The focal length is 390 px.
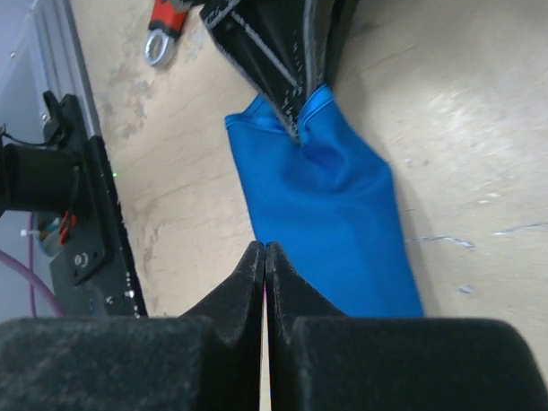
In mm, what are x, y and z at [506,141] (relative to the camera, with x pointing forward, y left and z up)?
(171, -102, 28)

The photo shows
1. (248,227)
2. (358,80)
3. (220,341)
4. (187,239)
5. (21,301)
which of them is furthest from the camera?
(21,301)

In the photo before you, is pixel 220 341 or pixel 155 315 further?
pixel 155 315

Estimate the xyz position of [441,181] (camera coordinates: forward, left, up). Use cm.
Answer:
(18.7, -8.0, 1.1)

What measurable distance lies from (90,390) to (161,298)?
11.62 inches

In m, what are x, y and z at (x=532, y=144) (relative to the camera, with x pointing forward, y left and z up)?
(0.165, -0.109, 0.026)

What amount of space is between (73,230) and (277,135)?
0.26 meters

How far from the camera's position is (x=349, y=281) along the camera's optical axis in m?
0.18

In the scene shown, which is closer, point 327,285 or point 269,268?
point 269,268

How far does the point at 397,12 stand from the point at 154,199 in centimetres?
22.6

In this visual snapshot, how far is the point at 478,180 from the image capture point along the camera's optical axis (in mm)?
177

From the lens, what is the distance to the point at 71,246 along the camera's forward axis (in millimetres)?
382

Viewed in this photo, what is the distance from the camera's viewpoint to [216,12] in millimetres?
188

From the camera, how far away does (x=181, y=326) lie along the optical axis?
33 mm

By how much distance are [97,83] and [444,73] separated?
34.8 centimetres

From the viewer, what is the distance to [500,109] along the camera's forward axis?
17.4 cm

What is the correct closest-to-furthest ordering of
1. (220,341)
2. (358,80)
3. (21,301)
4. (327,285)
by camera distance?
1. (220,341)
2. (327,285)
3. (358,80)
4. (21,301)

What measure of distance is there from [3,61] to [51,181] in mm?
342

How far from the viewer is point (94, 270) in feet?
1.17

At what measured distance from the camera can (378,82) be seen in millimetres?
211

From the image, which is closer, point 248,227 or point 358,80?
point 358,80

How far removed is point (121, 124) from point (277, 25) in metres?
0.23

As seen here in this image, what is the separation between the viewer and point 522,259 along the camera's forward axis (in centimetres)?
16.4
